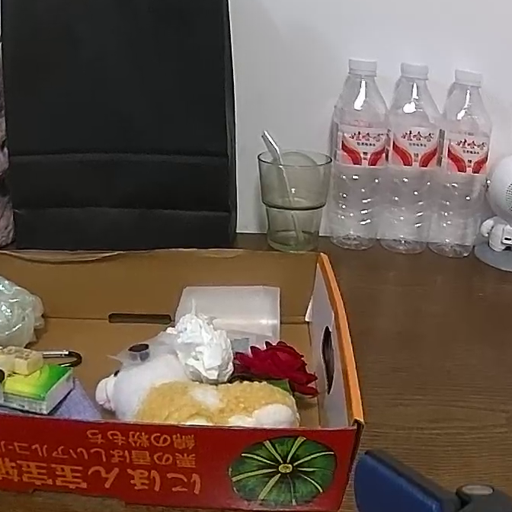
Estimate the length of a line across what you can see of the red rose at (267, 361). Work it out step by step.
Physical size: about 5.3 cm
Opposite edges: (238, 354), (311, 373)
Apparent size = sqrt((311 - 238)^2 + (373 - 354)^2) = 75 px
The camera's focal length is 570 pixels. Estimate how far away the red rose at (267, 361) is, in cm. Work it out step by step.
Distance = focal length * physical size / apparent size = 570 * 5.3 / 75 = 40.3 cm
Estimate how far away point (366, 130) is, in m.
0.580
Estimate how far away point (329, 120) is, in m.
0.636
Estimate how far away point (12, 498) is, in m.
0.340
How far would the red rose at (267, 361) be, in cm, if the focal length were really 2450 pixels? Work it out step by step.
Distance = focal length * physical size / apparent size = 2450 * 5.3 / 75 = 173.1 cm
